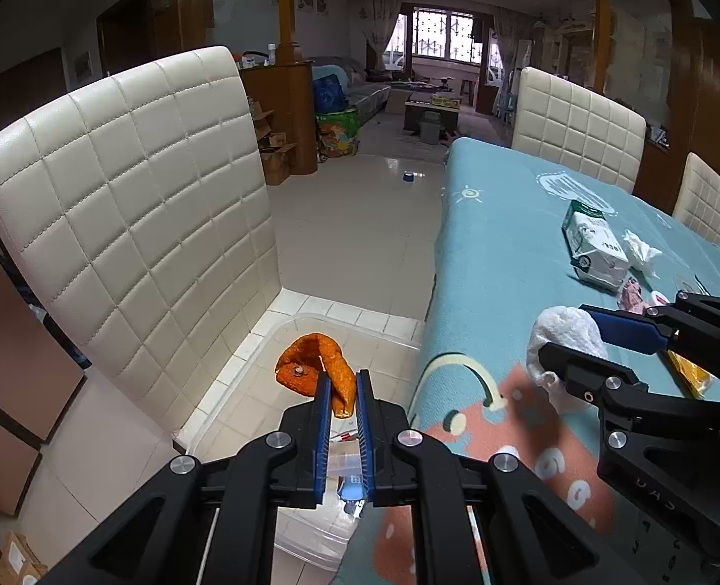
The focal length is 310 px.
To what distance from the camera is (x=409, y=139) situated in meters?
2.927

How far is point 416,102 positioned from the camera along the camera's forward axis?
2.757 meters

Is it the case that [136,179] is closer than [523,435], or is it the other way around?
[523,435]

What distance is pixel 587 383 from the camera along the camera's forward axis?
0.319 feet

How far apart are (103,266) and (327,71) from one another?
2.695 metres

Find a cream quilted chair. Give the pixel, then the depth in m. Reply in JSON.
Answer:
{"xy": [131, 221], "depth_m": 0.275}

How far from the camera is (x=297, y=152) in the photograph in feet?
6.752

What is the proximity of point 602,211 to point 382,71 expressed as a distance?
5.723 meters

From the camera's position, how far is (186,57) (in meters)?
0.276

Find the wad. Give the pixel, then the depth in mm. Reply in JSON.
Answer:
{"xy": [564, 332], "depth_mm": 124}

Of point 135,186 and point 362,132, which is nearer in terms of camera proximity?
point 135,186

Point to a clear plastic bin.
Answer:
(367,327)

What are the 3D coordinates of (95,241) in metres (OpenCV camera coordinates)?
(-0.272, -0.056, 0.231)

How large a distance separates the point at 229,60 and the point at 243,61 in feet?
6.584

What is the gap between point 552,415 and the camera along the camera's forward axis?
15.1 centimetres

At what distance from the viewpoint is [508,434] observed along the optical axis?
5.70 inches

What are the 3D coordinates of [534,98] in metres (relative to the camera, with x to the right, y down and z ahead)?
(0.425, -0.467, 0.552)

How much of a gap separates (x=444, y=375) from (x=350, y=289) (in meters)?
1.139

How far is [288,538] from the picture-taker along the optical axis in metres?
0.308

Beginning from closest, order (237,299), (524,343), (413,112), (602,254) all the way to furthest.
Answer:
(524,343)
(602,254)
(237,299)
(413,112)
